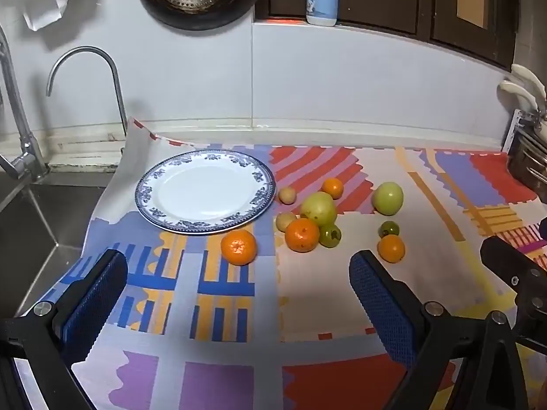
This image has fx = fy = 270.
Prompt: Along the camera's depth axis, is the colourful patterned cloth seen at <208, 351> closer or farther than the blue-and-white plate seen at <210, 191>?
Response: Closer.

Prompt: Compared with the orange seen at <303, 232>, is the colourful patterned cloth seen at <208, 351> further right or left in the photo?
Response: Left.

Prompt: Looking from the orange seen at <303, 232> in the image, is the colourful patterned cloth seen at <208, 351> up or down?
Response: Down.

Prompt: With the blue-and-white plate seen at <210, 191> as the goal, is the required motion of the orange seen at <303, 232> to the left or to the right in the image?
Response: Left.

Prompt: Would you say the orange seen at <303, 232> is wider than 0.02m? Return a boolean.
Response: True

